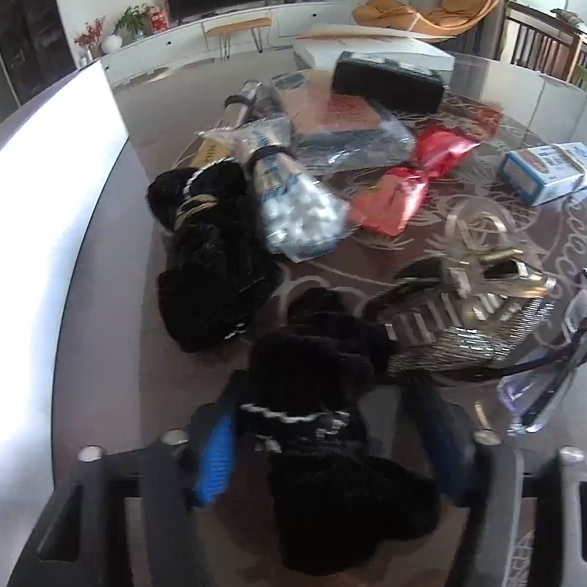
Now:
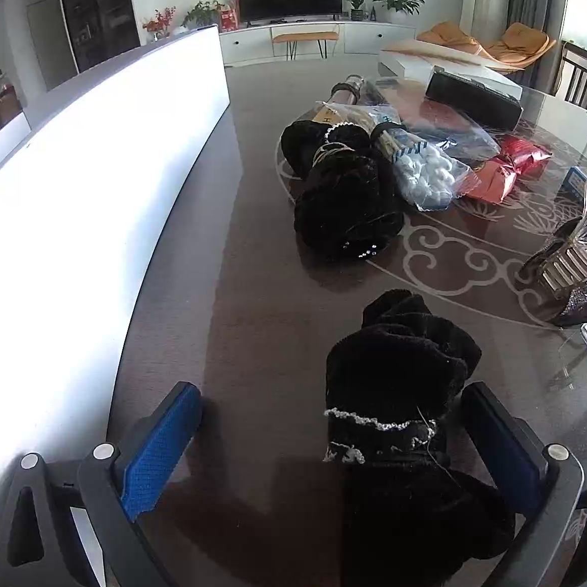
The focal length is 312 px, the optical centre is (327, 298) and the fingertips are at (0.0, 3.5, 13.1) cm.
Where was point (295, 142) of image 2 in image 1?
[159, 201]
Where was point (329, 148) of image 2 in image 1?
[187, 208]
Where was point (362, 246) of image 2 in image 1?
[228, 327]
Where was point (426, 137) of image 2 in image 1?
[316, 153]
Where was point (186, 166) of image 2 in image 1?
[82, 222]
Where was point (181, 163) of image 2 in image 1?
[76, 222]
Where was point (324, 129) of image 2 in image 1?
[185, 180]
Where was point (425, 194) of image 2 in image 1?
[300, 242]
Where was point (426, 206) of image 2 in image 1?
[304, 255]
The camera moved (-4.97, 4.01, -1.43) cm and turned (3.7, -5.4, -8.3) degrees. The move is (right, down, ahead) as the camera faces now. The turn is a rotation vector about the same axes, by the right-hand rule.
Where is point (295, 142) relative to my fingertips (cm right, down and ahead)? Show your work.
In image 1: (159, 201)
Lens distortion: too large to triangulate
Depth by eye ≈ 17.1 cm
Right of the camera ≈ -1.9 cm
Down from the camera ≈ -9.4 cm
From the fingertips = (right, down, depth) - fingertips = (-1.9, -9.4, 17.1) - (0.0, 3.5, 13.1) = (-1.9, -12.9, 4.0) cm
Between the fingers? no
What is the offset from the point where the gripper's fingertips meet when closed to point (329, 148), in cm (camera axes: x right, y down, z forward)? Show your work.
In image 1: (187, 208)
Lens distortion: too large to triangulate
Depth by eye ≈ 15.9 cm
Right of the camera ≈ 0.1 cm
Down from the camera ≈ -8.3 cm
From the fingertips = (right, down, depth) - fingertips = (0.1, -8.3, 15.9) - (0.0, 3.5, 13.1) = (0.1, -11.8, 2.8) cm
Between the fingers? no
